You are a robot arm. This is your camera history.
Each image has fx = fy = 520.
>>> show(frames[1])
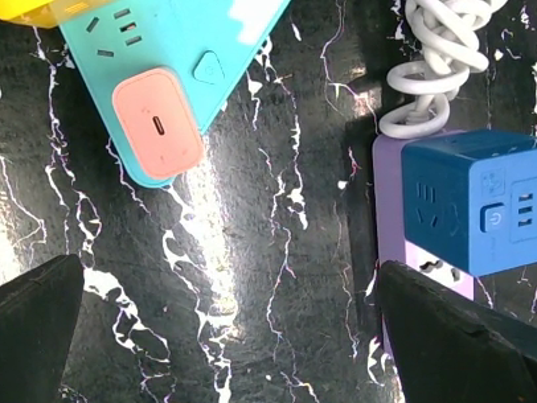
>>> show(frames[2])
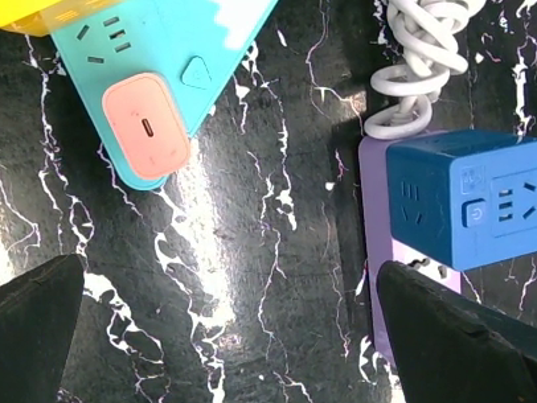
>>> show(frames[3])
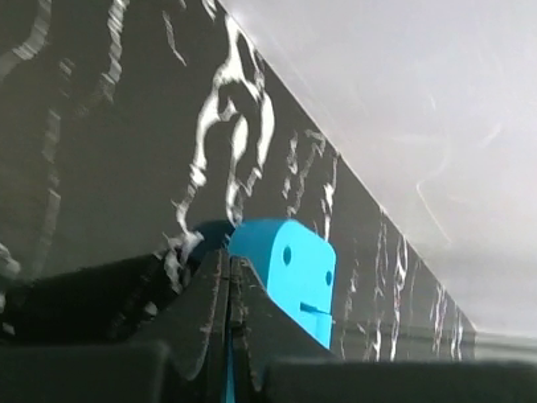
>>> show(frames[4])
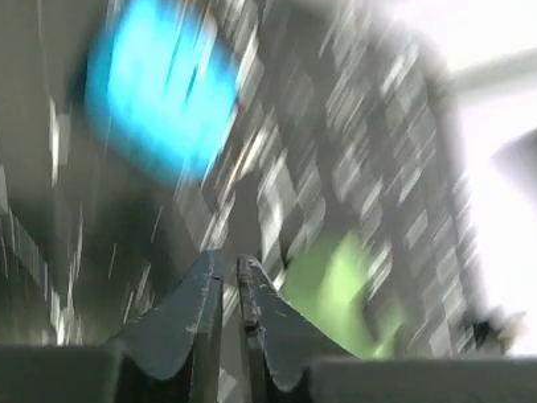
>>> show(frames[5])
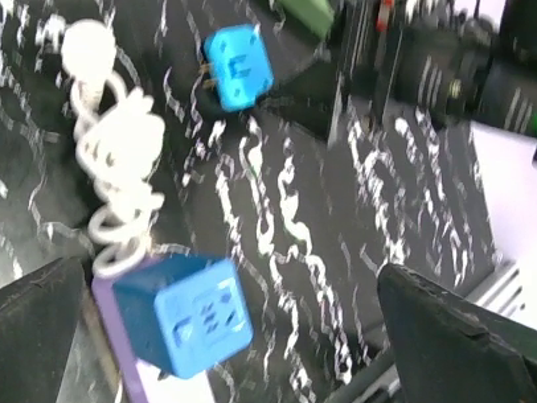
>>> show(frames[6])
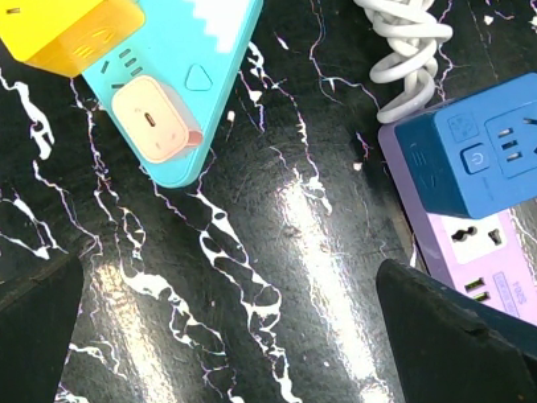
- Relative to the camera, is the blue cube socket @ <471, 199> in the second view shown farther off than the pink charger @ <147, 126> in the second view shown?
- Yes.
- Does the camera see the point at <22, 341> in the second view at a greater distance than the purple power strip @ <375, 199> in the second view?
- No.
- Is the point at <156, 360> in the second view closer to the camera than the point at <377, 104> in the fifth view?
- Yes.
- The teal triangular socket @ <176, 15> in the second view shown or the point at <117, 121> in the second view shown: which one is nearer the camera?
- The point at <117, 121> in the second view shown.
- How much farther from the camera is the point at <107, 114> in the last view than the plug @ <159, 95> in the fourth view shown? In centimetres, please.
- 11.8 centimetres.
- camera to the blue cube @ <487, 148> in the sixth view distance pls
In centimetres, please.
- 25.9 centimetres.
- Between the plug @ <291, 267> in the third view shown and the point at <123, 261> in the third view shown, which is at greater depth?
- The plug @ <291, 267> in the third view shown.
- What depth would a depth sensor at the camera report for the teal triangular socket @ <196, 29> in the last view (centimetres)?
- 29.3 centimetres.
